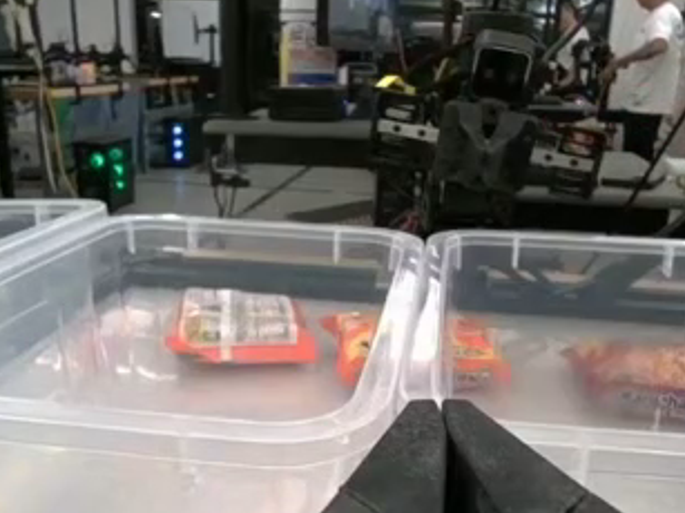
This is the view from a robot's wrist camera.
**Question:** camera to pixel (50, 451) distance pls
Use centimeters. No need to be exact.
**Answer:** 21 centimeters

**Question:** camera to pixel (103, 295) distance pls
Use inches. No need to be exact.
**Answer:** 17 inches

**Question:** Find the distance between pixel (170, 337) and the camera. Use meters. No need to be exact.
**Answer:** 0.44 meters

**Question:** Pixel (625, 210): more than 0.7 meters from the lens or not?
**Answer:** yes

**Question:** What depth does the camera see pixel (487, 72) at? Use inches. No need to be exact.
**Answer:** 23 inches

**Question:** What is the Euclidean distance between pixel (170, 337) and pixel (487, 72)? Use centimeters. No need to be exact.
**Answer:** 32 centimeters

